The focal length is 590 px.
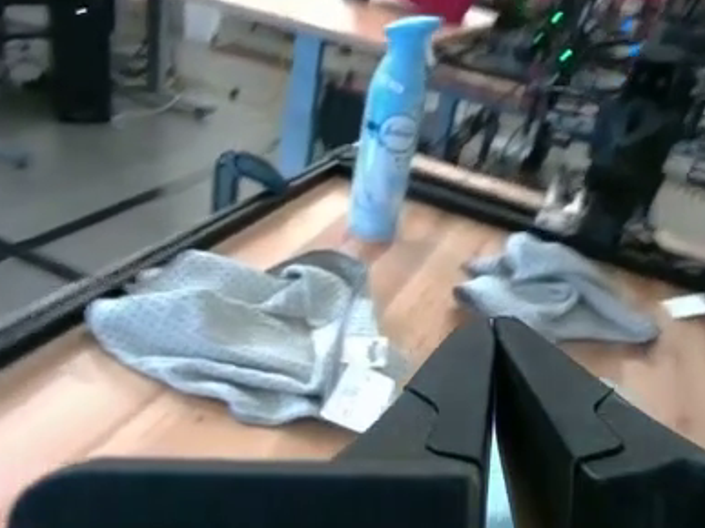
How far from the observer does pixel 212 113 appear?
3.82 meters

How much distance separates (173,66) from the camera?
14.594 feet

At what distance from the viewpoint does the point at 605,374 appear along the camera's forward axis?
0.51m

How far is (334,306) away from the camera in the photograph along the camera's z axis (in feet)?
1.65

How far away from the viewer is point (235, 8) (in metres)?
1.58

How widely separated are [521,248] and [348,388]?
0.823 feet

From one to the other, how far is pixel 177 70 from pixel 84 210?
2.44 metres

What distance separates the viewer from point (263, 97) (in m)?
4.35

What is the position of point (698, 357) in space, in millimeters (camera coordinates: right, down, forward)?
(346, 95, 550)

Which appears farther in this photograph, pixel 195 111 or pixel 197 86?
pixel 197 86

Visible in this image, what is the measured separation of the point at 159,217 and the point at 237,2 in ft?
3.80

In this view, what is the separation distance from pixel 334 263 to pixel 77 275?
175.8 centimetres

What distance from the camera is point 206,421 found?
0.41 meters

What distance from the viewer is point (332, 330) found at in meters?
0.47

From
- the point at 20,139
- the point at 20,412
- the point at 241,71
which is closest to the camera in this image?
the point at 20,412

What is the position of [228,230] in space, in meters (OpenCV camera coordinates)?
(-0.125, -0.035, 0.634)

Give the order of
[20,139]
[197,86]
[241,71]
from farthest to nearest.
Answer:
[241,71], [197,86], [20,139]

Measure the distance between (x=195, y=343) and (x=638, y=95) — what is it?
44.1cm

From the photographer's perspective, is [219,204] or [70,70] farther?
[70,70]

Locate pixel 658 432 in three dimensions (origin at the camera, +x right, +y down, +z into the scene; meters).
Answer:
(0.033, 0.018, 0.060)

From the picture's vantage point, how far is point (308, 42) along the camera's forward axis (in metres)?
1.76

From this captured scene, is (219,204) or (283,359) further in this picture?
(219,204)

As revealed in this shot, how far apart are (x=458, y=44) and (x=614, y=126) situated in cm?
166.8
